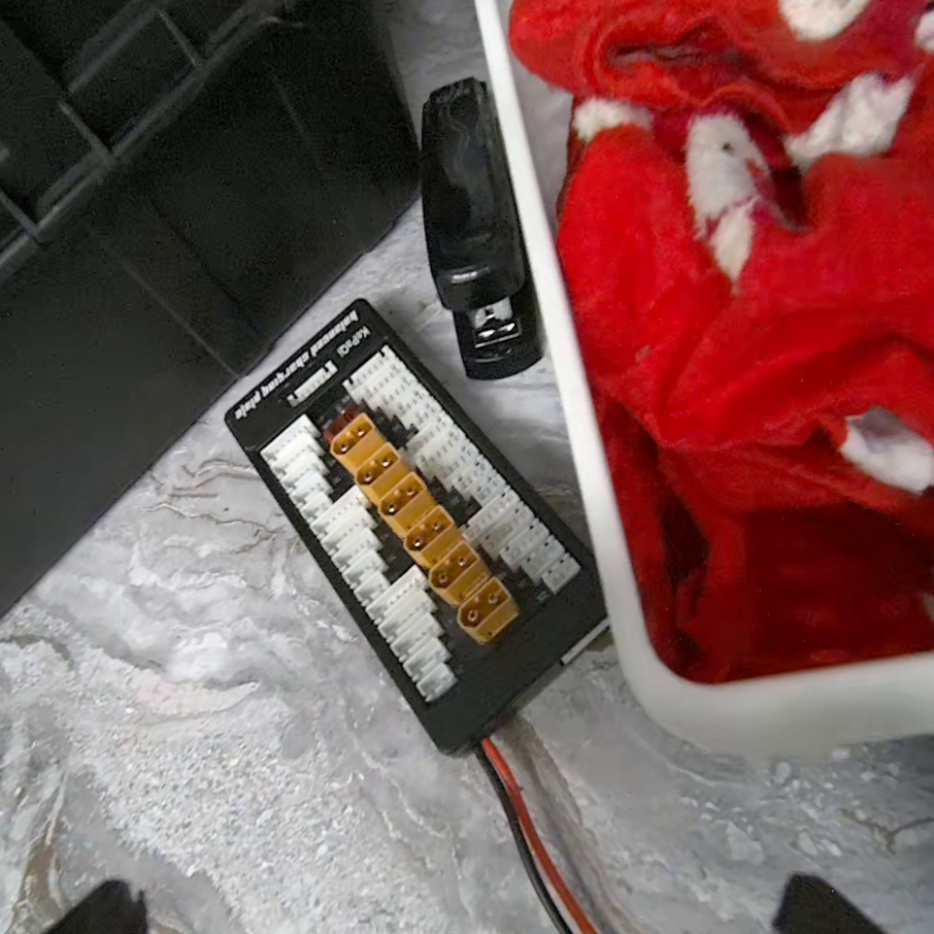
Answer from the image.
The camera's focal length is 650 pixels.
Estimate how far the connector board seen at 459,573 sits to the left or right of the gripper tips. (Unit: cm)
Close to 0.4 cm to the left.

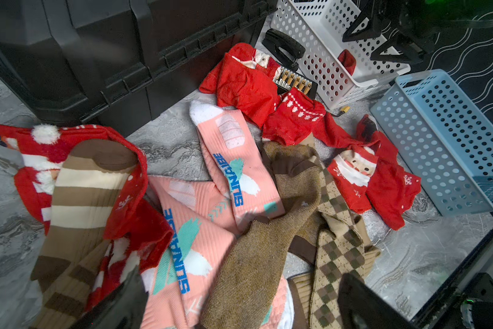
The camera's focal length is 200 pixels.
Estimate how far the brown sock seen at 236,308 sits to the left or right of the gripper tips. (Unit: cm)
Close to 0.8 cm to the left.

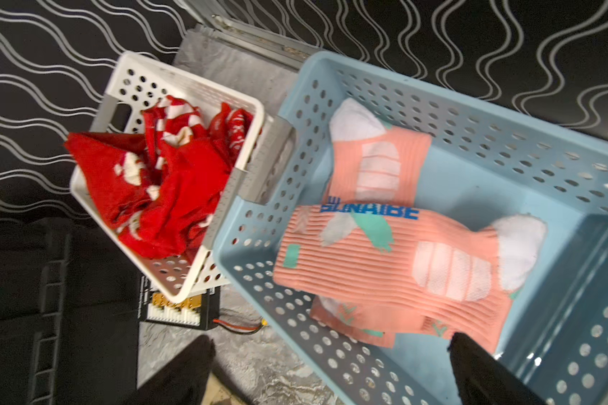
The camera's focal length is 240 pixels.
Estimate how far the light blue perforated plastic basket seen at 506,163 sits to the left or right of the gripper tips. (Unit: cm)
Close to 14.0 cm to the right.

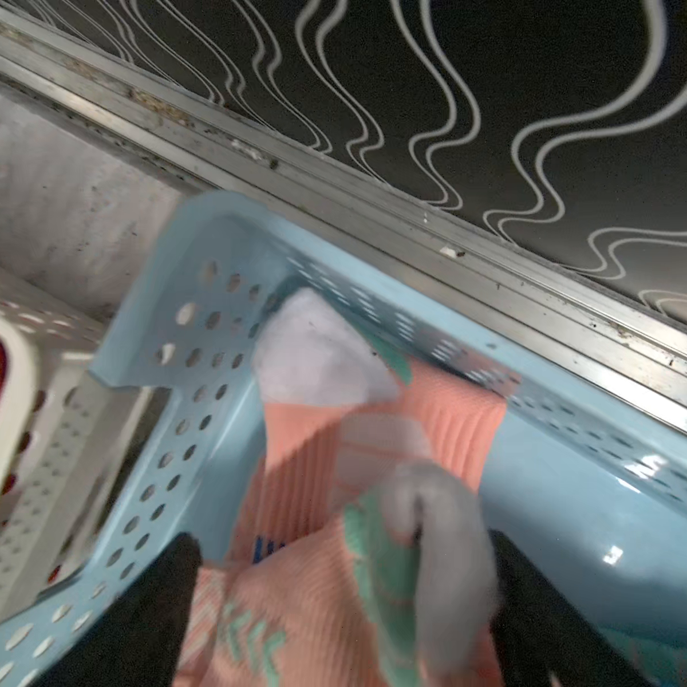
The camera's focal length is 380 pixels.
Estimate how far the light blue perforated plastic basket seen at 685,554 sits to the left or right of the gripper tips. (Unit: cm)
Close to 13.4 cm to the right.

